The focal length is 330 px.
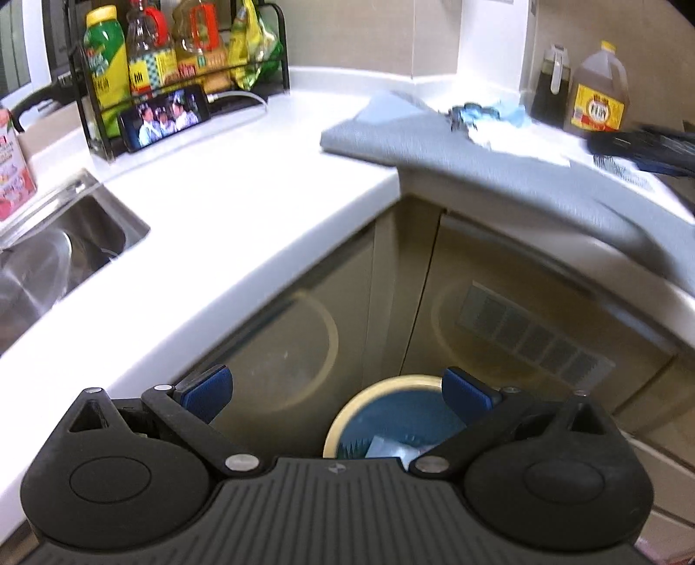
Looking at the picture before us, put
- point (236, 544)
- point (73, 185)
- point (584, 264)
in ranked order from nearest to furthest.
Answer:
point (236, 544) → point (584, 264) → point (73, 185)

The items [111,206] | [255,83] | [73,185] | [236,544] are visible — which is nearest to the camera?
[236,544]

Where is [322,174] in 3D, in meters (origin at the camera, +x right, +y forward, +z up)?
(-0.017, 0.306, 0.115)

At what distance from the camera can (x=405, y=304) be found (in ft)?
1.648

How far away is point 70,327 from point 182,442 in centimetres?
18.7

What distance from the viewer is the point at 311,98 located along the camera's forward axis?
57.3 centimetres

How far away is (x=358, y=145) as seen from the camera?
311mm

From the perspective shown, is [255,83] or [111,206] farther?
[255,83]

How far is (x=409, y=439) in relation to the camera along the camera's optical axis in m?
0.630

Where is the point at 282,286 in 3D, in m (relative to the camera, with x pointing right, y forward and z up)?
(-0.044, 0.243, 0.003)

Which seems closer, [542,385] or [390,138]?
[390,138]

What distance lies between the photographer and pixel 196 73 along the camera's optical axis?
0.447 meters

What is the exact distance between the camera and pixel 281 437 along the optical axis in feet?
1.301

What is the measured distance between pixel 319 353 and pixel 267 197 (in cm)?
19.1

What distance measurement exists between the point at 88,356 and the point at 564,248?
399 mm

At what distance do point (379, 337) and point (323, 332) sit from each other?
0.209 meters

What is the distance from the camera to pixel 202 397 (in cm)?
11.3

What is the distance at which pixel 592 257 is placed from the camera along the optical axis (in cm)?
23.9

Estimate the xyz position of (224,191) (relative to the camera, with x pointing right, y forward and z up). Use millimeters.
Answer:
(-112, 289, 96)

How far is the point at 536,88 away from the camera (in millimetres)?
573

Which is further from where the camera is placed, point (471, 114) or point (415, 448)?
point (415, 448)

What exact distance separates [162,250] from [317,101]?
478 mm
